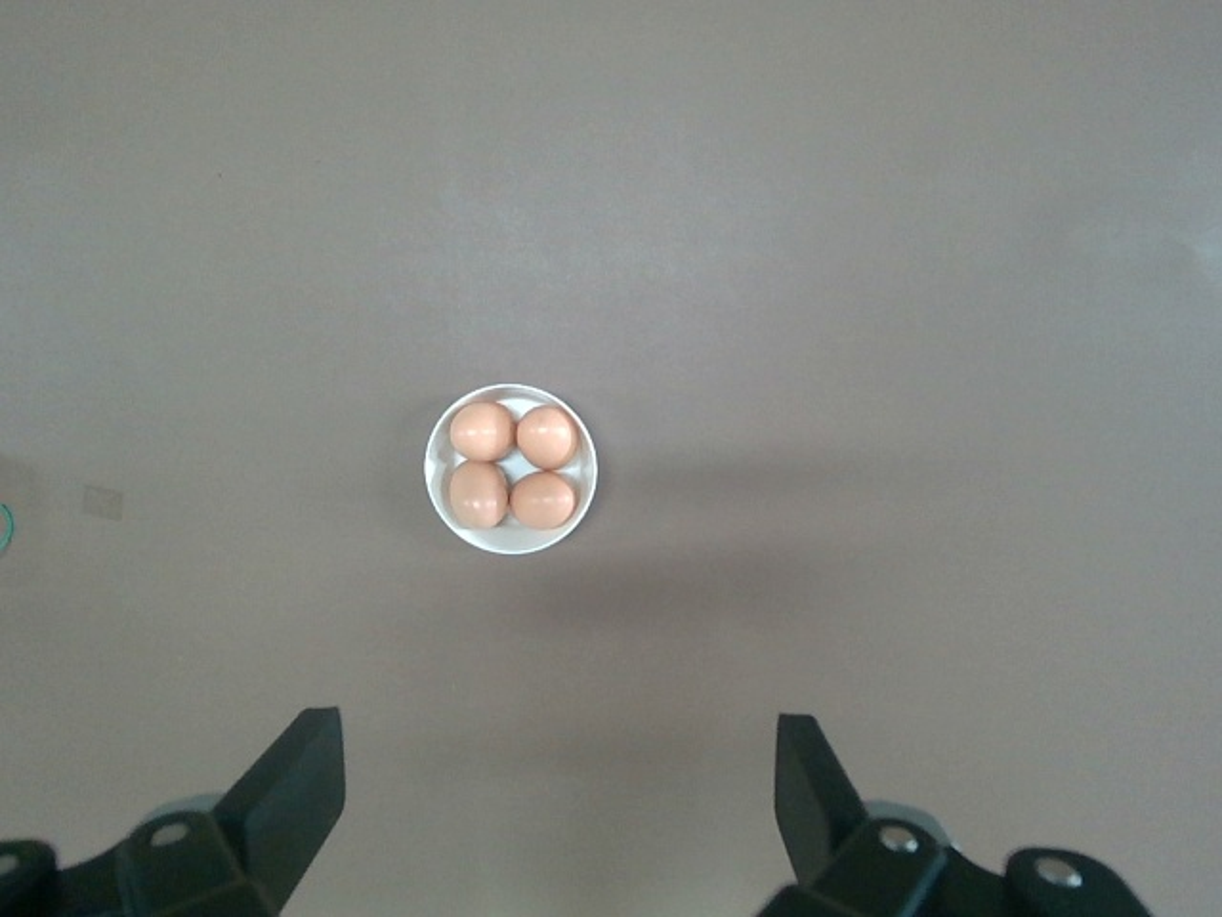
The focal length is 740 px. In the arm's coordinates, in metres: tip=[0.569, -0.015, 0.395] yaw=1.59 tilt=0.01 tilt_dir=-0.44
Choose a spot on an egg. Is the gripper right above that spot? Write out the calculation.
Egg: pixel (482, 428)
Spot straight below the gripper: (597, 484)
Gap right in the picture ~ -0.077 m
Gap up in the picture ~ 0.041 m
Picture right, in the arm's axes = (cos(yaw), sin(yaw)) = (cos(1.59), sin(1.59)) = (-0.019, 1.000)
Picture up, in the arm's axes = (-sin(yaw), cos(yaw)) = (-1.000, -0.019)
Move = gap right * picture right + gap up * picture up = -0.077 * (-0.019, 1.000) + 0.041 * (-1.000, -0.019) = (-0.040, -0.078) m
Goal = tip + move = (0.569, -0.015) + (-0.040, -0.078) = (0.529, -0.093) m
Distance to move = sqrt((-0.040)**2 + (-0.078)**2) = 0.088 m
Lined up (within 0.02 m)? 0.088 >= 0.02, so no
